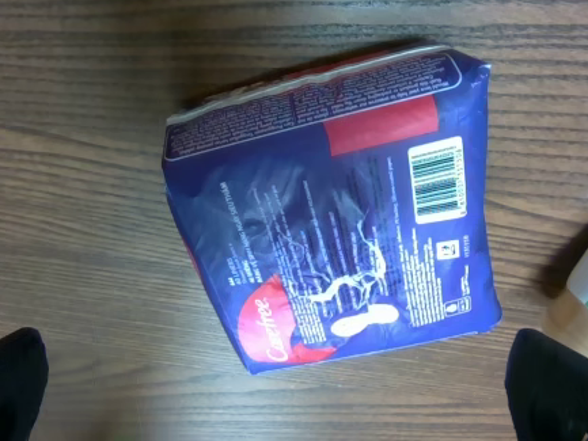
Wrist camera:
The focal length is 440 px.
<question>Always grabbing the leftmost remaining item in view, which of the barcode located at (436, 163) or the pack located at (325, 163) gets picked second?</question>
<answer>The barcode.</answer>
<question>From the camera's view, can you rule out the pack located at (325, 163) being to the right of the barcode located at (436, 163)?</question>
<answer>Yes.</answer>
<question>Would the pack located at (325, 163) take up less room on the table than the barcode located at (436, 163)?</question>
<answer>No.</answer>
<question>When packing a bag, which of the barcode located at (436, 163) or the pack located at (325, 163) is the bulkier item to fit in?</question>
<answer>The pack.</answer>
